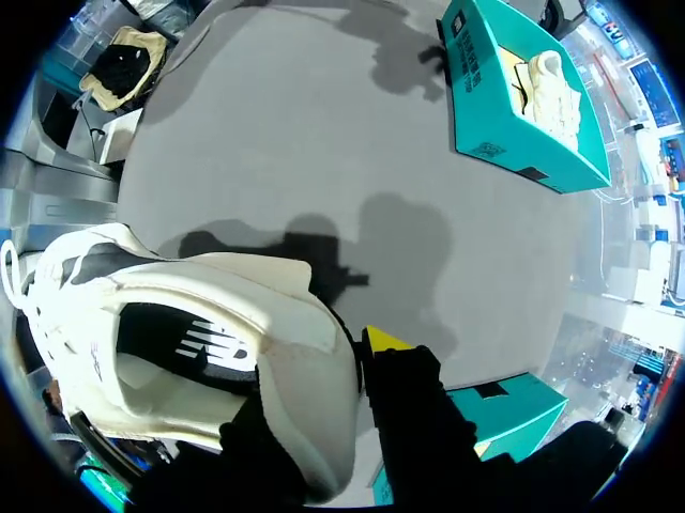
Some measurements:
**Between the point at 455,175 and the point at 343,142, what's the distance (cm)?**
about 17.0 cm

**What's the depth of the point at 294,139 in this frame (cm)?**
about 28.6 cm

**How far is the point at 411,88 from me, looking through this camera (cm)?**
about 29.0 cm

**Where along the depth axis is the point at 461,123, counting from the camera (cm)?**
about 27.0 cm

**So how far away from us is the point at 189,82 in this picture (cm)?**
about 26.8 cm

